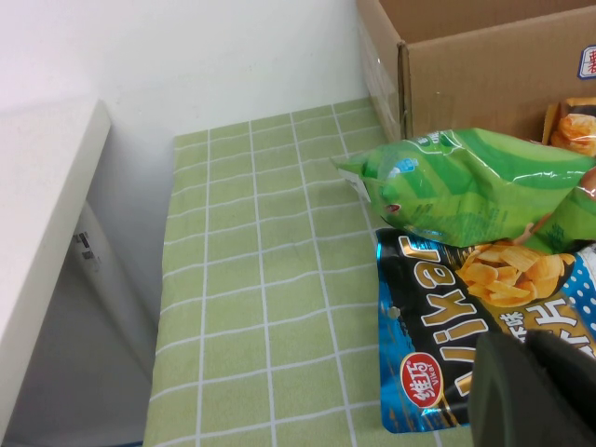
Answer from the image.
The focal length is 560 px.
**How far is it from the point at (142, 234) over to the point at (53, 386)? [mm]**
Close to 320 mm.

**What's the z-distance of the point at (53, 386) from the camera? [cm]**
About 88.9 cm from the camera.

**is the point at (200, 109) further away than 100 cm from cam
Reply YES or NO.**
NO

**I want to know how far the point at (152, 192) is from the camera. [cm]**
Maybe 72.1 cm.

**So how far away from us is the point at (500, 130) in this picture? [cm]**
Maybe 43.2 cm.

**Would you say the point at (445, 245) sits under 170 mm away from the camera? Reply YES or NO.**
NO

